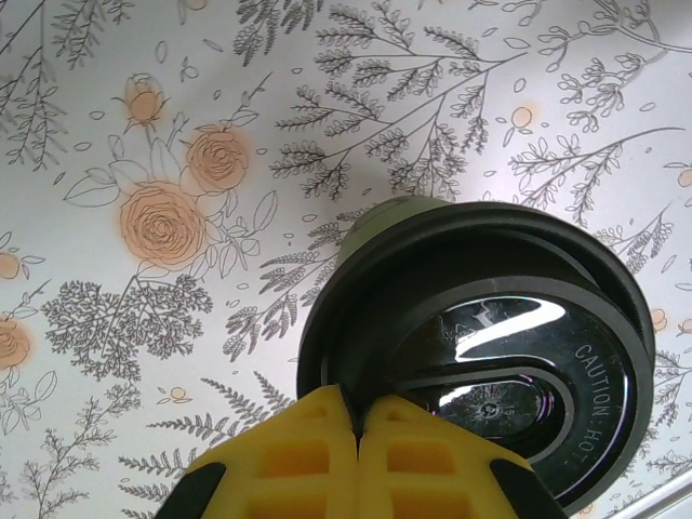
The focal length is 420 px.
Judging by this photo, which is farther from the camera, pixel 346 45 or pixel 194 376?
pixel 194 376

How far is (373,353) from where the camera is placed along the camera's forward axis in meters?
0.083

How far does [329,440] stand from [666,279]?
0.741 ft

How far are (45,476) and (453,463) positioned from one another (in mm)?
271

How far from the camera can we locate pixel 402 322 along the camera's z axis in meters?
0.082

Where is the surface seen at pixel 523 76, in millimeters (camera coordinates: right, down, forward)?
(77, -82, 186)

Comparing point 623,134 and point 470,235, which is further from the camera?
point 623,134

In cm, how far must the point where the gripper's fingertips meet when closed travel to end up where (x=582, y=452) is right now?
5.5

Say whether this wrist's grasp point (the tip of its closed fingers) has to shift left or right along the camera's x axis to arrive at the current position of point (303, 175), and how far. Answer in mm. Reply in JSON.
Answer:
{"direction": "left", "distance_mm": 23}

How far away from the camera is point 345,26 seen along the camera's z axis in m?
0.176

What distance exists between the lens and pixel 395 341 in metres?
0.083

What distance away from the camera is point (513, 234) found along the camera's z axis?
9.1 centimetres

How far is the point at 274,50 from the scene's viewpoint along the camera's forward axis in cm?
17.8

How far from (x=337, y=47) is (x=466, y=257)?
0.132 m

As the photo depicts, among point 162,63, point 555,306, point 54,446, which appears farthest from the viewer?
point 54,446

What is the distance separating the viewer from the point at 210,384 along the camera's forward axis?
0.224m

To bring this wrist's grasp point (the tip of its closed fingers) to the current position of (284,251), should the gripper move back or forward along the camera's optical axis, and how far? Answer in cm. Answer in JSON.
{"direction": "forward", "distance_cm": 11.1}

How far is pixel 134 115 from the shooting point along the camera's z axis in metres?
0.183

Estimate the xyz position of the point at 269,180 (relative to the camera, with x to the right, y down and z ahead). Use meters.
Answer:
(-0.037, -0.037, 0.194)

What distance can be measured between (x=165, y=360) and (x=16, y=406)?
0.086m

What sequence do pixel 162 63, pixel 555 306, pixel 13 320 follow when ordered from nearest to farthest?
pixel 555 306
pixel 162 63
pixel 13 320

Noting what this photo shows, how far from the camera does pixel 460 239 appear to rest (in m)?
0.091

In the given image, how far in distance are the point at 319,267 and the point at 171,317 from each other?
7.9 centimetres

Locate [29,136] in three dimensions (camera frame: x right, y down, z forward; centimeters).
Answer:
(-14.1, -5.4, 18.3)

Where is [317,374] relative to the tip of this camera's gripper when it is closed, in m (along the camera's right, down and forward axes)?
(-0.010, -0.007, 0.008)

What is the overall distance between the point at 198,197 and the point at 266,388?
0.106 meters

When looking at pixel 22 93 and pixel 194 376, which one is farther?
pixel 194 376
